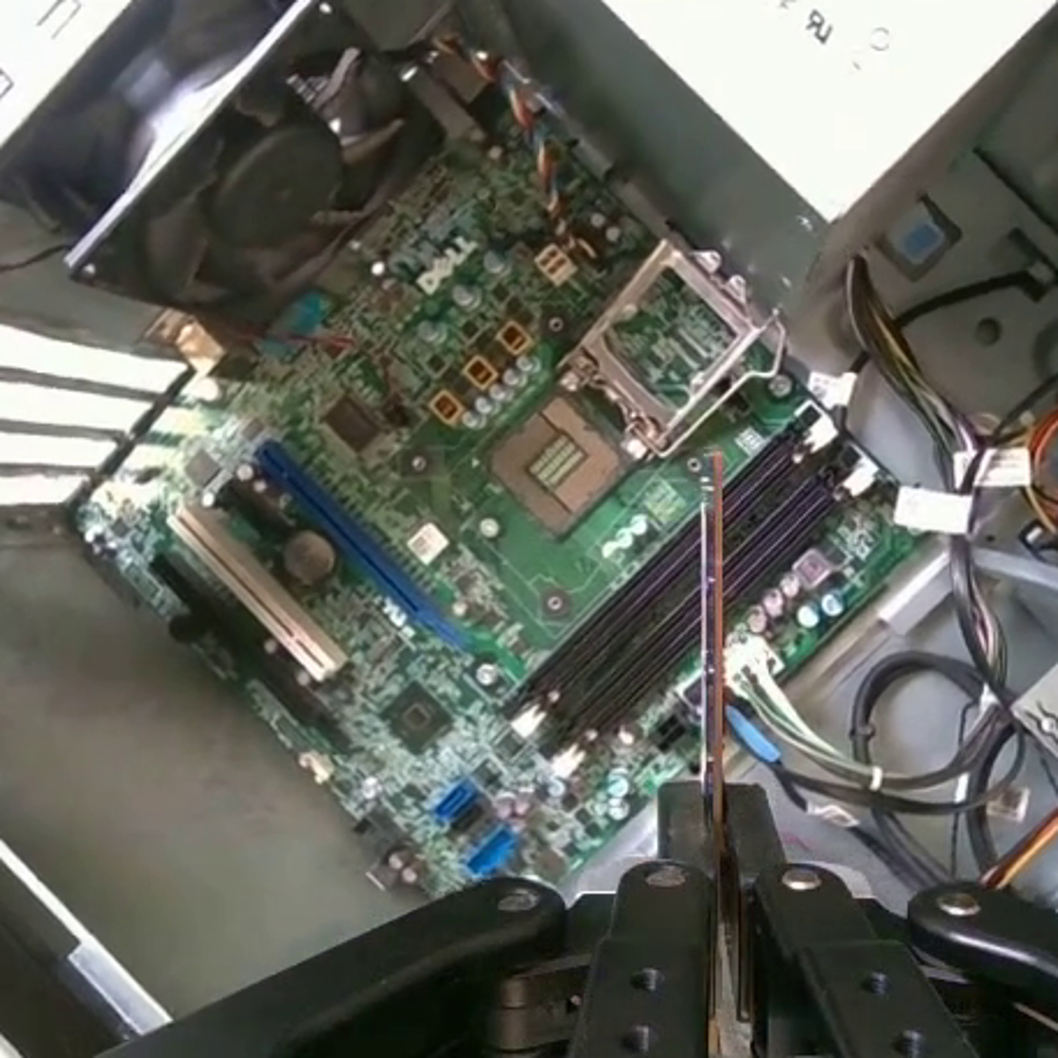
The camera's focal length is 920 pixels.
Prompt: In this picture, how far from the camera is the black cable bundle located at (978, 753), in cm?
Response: 30.3

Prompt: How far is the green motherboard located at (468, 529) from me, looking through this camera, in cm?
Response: 35.4

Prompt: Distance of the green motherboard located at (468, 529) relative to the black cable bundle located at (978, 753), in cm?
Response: 20.1

